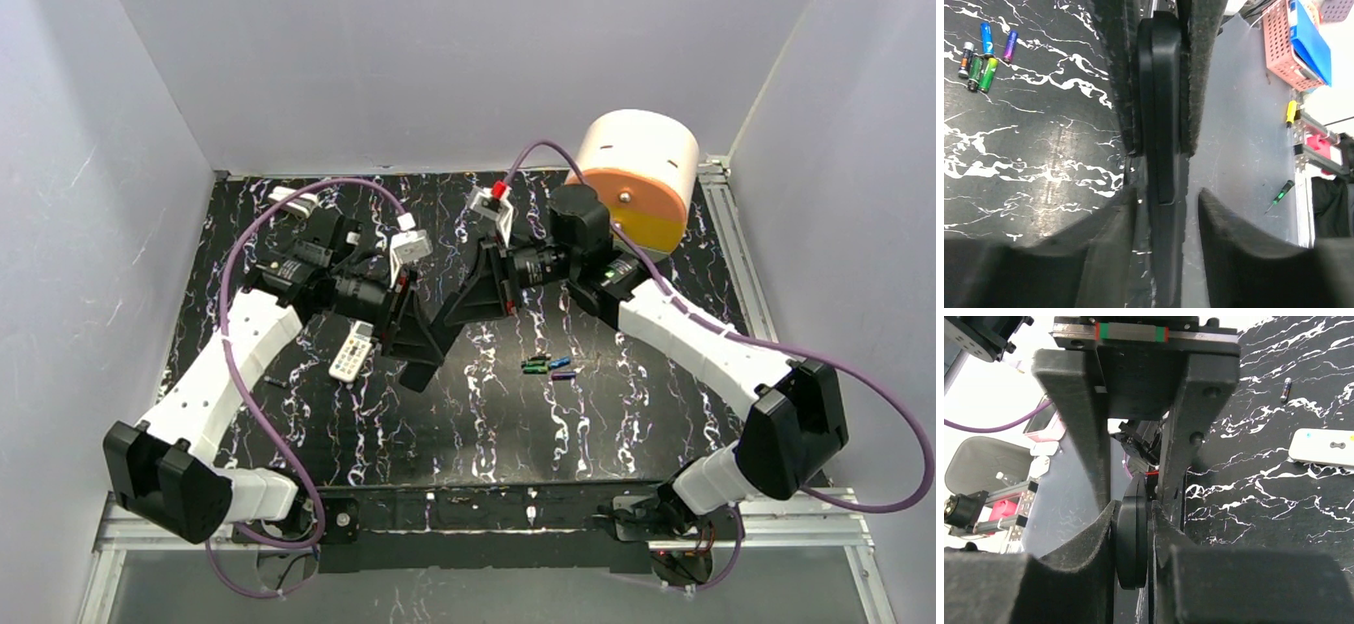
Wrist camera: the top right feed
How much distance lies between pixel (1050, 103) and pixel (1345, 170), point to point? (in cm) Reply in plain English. That's roughly 96.2 cm.
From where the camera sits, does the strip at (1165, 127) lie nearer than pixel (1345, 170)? Yes.
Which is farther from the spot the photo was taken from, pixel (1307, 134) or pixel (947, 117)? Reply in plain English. Pixel (1307, 134), it's more distant.
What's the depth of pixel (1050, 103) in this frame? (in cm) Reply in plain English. Estimated at 39.4 cm.
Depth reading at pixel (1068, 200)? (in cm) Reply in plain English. About 37.8 cm.
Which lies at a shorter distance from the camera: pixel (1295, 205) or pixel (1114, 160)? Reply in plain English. I'd say pixel (1114, 160).
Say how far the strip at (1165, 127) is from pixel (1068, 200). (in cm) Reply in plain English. Roughly 32.4 cm in a straight line.
